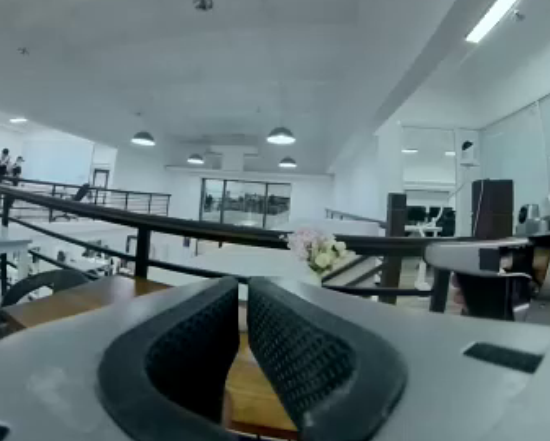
Could you estimate how far the point at x=397, y=59 is from the camera?
Approximately 1.72 m
How far is the point at x=22, y=25 located from the point at x=266, y=164?
Approximately 6.15 m
Looking at this photo, is the point at x=402, y=38 or the point at x=266, y=164 farther from where the picture was taken?
The point at x=266, y=164
Estimate the distance from the camera to the point at x=211, y=30.
Approximately 2.68 m
